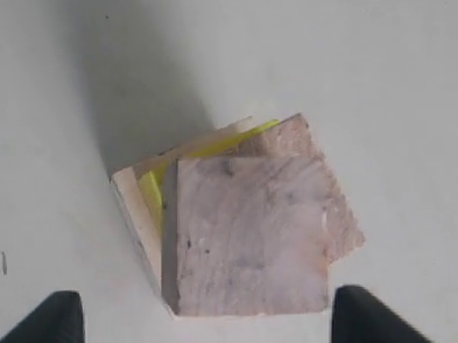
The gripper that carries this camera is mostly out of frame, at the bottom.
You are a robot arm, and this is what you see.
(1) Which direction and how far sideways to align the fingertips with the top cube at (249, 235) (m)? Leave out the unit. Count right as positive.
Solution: 0.01
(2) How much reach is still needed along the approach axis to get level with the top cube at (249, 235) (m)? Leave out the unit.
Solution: 0.03
